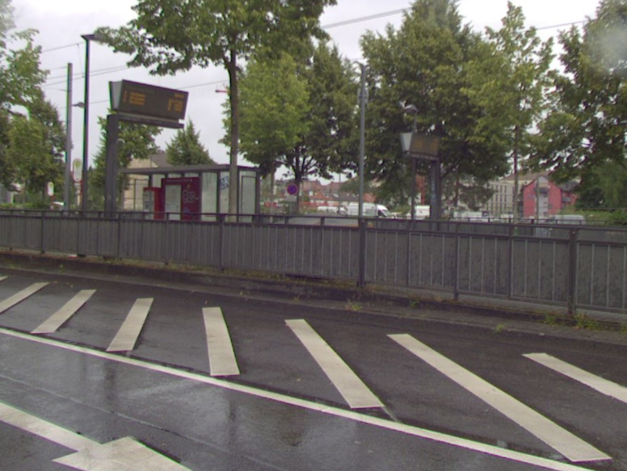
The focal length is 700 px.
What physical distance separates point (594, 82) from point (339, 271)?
22.4 m

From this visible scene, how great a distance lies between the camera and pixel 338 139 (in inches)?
1577

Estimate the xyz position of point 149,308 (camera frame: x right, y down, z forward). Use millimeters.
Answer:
(-2364, 1007, 10137)

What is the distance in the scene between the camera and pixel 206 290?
10656mm

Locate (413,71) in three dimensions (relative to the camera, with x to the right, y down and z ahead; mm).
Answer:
(4776, -7571, 32825)

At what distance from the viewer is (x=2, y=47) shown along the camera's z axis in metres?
18.7

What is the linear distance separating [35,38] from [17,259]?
251 inches

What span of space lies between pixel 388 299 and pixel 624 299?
2807 millimetres

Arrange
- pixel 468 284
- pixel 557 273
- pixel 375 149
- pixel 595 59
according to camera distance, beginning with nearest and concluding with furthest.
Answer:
pixel 557 273 → pixel 468 284 → pixel 595 59 → pixel 375 149

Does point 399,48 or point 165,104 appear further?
point 399,48

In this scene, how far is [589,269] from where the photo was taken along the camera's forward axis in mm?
7448

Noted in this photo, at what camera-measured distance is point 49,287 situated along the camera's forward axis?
1272 cm

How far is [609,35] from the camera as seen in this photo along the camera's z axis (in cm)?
2829

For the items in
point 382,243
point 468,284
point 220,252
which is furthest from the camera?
point 220,252

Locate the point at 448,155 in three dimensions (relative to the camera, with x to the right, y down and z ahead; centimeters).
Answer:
(654, -379, 3351)

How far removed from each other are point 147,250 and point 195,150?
36414 mm

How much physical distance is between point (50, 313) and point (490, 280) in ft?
19.3

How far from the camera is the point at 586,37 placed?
30.5 metres

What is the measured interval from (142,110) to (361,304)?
23.3ft

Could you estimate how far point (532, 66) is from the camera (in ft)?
62.6

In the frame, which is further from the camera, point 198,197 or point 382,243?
point 198,197

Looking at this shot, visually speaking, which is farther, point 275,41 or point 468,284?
point 275,41

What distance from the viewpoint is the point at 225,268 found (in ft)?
36.6
